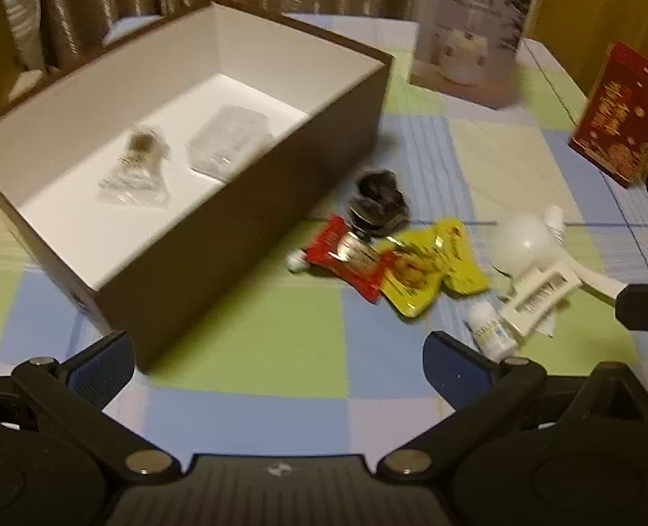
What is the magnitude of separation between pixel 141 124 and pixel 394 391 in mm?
396

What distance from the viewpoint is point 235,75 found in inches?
20.97

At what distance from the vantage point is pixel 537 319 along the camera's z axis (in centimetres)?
36.2

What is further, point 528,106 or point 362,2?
point 362,2

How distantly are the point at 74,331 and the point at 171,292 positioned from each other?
0.379 feet

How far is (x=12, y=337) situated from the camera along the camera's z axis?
0.308 m

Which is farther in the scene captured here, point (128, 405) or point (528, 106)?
point (528, 106)

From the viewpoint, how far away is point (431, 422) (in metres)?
0.314

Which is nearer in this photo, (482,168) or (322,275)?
(322,275)

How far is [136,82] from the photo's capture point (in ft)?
1.398

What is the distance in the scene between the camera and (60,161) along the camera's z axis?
40.2 centimetres

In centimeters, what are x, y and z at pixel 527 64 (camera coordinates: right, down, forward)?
(36.3, -33.5, 65.8)

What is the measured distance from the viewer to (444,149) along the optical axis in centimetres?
49.6

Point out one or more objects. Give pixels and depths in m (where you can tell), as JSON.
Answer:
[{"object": "clear crinkled packet", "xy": [140, 164]}, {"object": "clear ridged plastic case", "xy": [231, 142]}, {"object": "red printed box", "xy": [626, 111], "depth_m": 0.419}, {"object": "crumpled yellow foil packet", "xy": [431, 274], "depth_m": 0.371}, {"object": "tall glossy white carton", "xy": [472, 33], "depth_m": 0.464}, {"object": "desk", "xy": [263, 371], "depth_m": 0.327}]

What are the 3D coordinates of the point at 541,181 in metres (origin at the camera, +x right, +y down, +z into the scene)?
(0.264, -0.094, 0.483)

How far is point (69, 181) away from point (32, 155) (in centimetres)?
5.4

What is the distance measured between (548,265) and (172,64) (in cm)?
45.8

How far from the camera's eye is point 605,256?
426 millimetres
